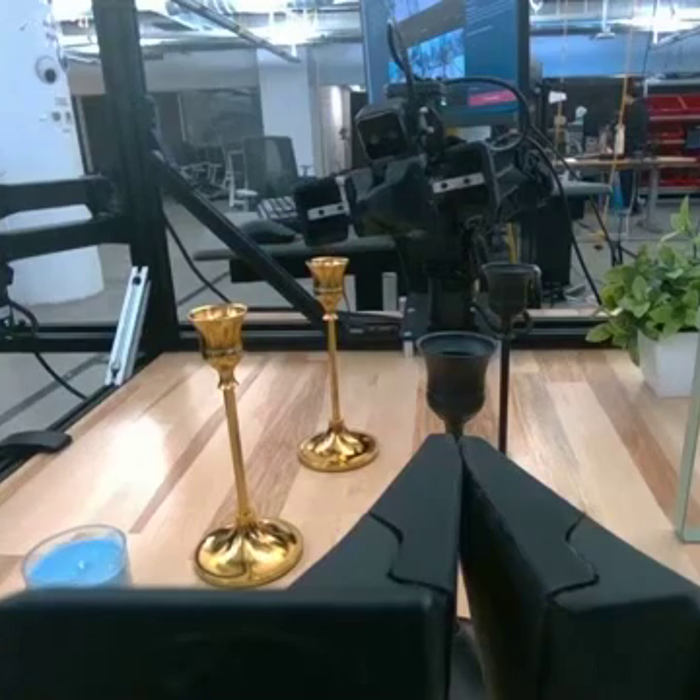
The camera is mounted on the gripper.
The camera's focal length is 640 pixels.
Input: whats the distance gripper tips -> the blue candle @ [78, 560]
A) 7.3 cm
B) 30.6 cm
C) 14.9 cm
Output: B
